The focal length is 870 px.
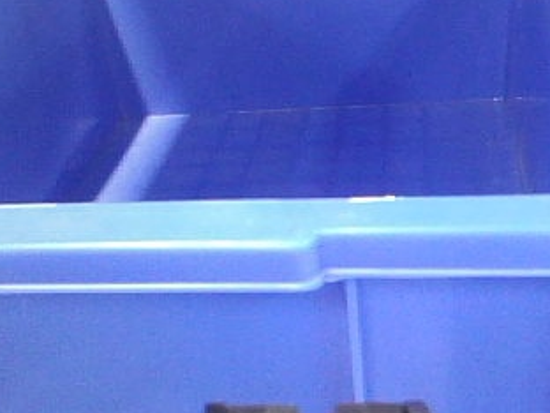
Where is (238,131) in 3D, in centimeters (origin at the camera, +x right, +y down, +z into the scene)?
(-2.8, -5.8, 67.8)

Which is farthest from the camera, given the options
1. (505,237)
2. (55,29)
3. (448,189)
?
(55,29)

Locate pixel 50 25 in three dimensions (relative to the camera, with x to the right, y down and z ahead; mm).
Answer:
(-152, -122, 602)

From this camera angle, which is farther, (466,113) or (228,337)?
(466,113)

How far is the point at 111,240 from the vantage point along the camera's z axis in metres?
0.23

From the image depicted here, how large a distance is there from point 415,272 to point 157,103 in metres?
0.52

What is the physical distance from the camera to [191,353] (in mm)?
252

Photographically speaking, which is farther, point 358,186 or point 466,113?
point 466,113

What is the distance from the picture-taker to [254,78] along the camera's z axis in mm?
693

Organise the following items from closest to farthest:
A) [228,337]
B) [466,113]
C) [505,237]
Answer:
[505,237] → [228,337] → [466,113]

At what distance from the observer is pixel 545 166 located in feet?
1.60

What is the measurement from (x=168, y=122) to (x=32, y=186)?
166mm

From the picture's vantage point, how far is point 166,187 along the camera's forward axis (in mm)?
609

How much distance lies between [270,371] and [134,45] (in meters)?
0.49

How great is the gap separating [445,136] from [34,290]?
17.31 inches

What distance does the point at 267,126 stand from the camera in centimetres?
67.8

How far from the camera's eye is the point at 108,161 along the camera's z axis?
0.65 metres

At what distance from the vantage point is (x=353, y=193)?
57.3 cm

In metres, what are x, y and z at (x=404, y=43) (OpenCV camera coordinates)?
(0.098, -0.123, 0.659)

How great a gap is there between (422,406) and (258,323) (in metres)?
0.14

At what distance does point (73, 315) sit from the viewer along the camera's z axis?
0.808 feet

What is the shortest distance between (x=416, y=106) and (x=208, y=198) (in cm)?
19.1

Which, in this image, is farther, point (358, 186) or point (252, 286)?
point (358, 186)
